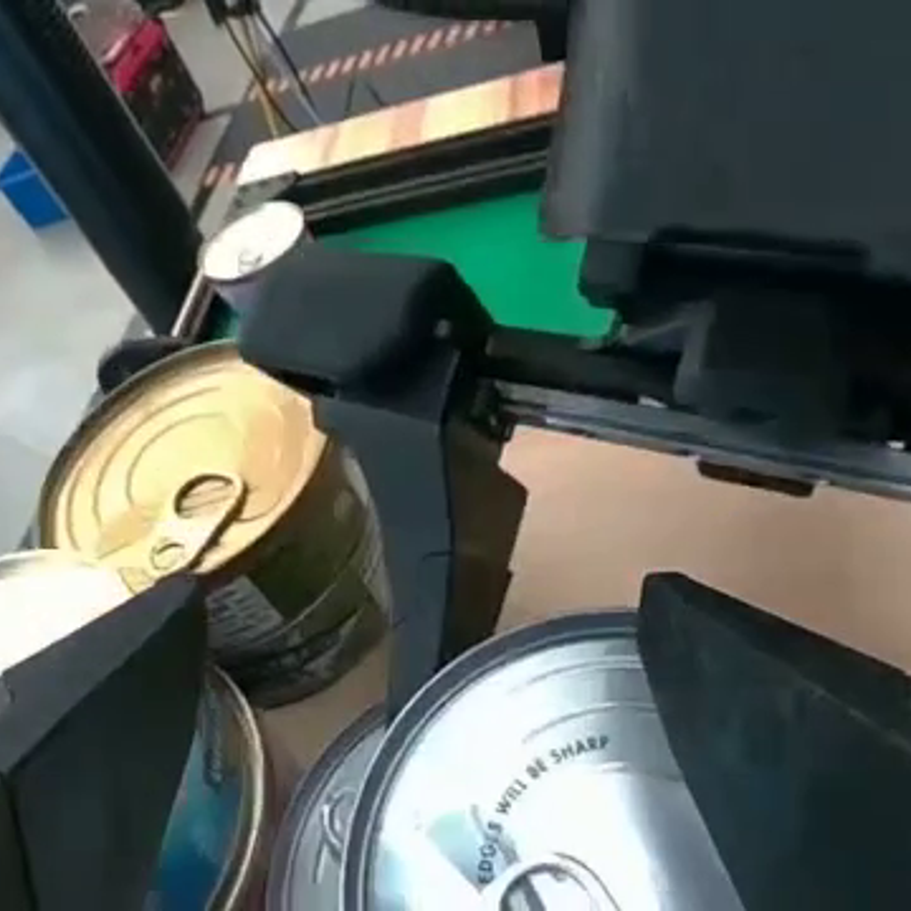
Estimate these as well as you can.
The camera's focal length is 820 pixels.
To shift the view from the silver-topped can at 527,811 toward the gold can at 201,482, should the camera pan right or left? Left
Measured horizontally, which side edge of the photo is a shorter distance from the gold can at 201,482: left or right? Left
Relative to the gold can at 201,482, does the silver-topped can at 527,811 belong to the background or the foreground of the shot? The foreground
